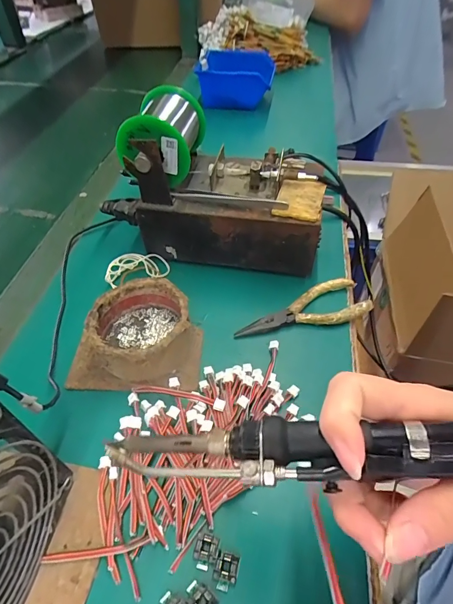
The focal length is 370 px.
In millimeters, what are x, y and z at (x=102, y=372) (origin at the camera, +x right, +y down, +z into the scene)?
(-105, 60, 309)

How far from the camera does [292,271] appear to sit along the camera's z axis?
37.9cm

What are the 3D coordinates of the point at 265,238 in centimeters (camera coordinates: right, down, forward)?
(3.7, -6.1, 35.0)

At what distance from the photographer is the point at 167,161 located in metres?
0.341

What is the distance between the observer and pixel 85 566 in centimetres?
22.2

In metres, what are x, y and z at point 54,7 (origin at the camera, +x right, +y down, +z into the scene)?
(-0.513, -0.876, 1.089)

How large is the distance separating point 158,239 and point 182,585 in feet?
0.947

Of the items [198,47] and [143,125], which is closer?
[143,125]

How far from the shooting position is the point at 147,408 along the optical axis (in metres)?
0.283

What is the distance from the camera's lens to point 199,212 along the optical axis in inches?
13.61

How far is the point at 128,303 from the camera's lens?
0.344m

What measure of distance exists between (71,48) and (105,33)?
0.299 meters

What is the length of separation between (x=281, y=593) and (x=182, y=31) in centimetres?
99.8

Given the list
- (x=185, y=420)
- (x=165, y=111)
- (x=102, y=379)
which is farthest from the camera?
(x=165, y=111)

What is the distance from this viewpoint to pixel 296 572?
0.719ft

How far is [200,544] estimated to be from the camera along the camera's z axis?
0.741ft

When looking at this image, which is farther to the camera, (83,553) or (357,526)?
(83,553)

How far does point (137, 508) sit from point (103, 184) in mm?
397

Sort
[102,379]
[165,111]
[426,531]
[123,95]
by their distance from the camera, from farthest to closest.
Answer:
1. [123,95]
2. [165,111]
3. [102,379]
4. [426,531]

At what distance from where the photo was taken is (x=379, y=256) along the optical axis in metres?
0.854

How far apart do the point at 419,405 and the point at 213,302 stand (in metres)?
0.278

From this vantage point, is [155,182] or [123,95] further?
[123,95]

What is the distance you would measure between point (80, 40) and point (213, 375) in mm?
1332
